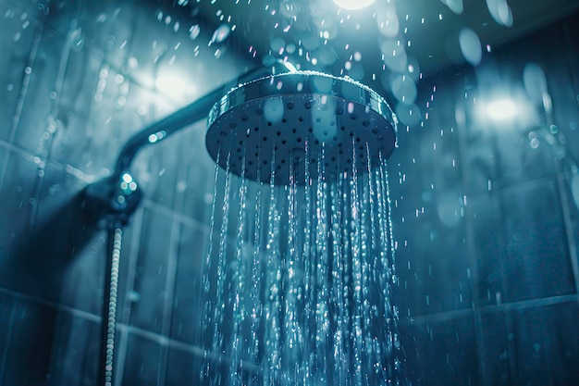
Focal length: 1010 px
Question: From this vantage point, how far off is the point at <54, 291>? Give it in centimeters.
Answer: 120.9 centimeters

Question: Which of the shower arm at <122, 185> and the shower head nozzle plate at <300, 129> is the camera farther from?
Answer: the shower arm

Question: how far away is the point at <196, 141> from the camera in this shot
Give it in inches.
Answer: 57.8 inches

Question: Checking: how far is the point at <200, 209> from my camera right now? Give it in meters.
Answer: 1.439 meters

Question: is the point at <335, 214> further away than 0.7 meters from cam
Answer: yes

